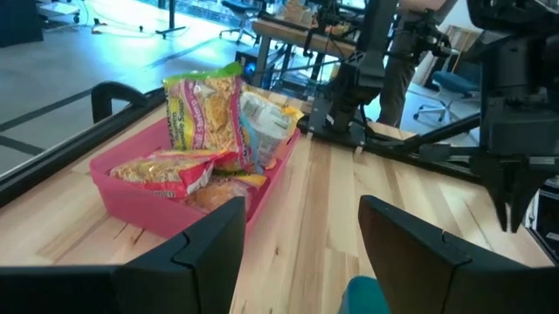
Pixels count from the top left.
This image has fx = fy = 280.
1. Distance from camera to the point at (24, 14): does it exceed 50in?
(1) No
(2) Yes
2
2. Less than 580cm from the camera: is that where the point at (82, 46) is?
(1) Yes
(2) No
1
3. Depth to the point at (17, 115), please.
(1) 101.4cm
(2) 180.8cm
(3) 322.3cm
2
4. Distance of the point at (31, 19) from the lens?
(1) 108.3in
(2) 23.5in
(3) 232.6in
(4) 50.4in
1
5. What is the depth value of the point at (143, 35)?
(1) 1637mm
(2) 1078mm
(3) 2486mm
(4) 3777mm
4
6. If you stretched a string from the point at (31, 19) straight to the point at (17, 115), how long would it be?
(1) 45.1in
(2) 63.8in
2
